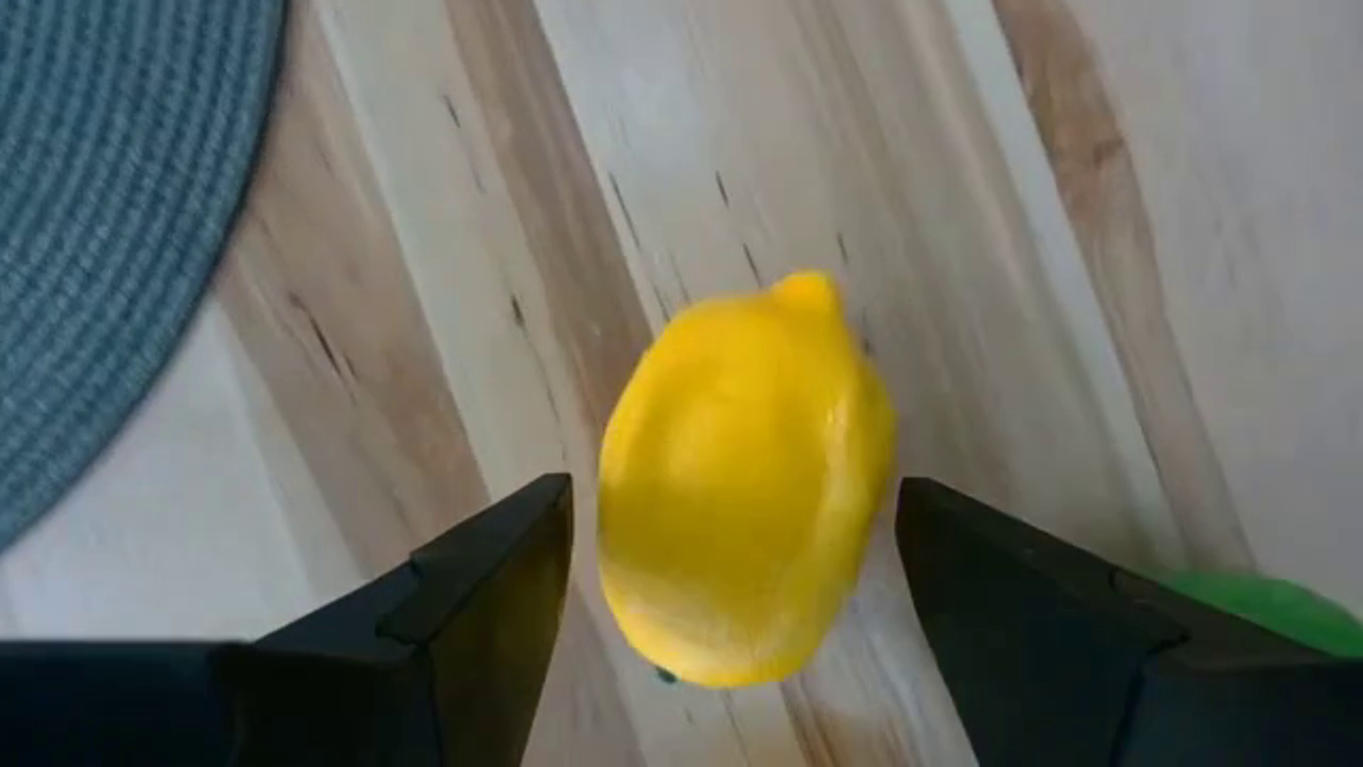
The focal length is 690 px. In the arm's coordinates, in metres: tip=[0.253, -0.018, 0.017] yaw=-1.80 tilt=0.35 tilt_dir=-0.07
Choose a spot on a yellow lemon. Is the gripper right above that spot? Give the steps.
Yellow lemon: pixel (744, 480)
Going straight down, the gripper lands at: (749, 509)
Gap right in the image ~ -0.001 m
Gap up in the image ~ 0.006 m
Image right, in the arm's axes = (cos(yaw), sin(yaw)) = (cos(-1.80), sin(-1.80)) = (-0.227, -0.974)
Image up, in the arm's axes = (-sin(yaw), cos(yaw)) = (0.974, -0.227)
Move = gap right * image right + gap up * image up = -0.001 * (-0.227, -0.974) + 0.006 * (0.974, -0.227) = (0.006, 0.000) m
New position = tip + move = (0.253, -0.018) + (0.006, 0.000) = (0.259, -0.018) m
Length of the move = sqrt(0.006**2 + 0.000**2) = 0.006 m
Lined up (within 0.02 m)? 0.006 < 0.02, so yes
